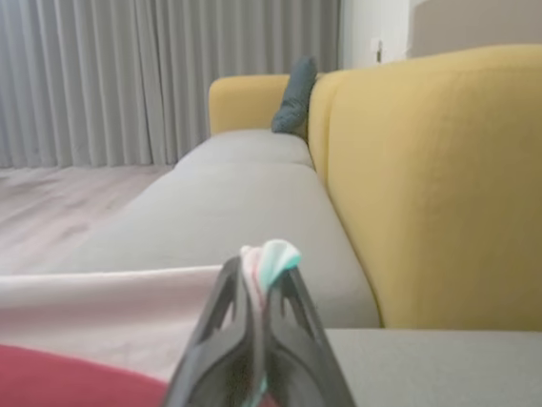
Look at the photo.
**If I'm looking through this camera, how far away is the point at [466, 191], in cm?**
58.9cm

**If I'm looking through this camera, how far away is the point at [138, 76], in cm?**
386.3cm

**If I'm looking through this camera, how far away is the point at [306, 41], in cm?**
380.8cm

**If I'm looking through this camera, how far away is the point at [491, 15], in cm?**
115.5cm

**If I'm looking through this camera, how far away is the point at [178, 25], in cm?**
378.2cm

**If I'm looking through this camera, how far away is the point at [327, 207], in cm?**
116.0cm

